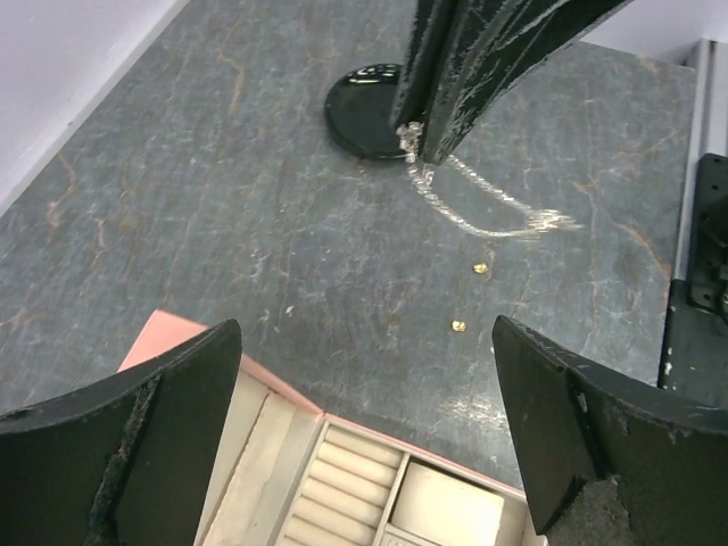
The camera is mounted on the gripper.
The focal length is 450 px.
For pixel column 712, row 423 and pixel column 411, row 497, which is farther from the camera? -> Pixel column 411, row 497
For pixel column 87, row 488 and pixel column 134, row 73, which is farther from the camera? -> Pixel column 134, row 73
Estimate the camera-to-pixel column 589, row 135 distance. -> 21.1 inches
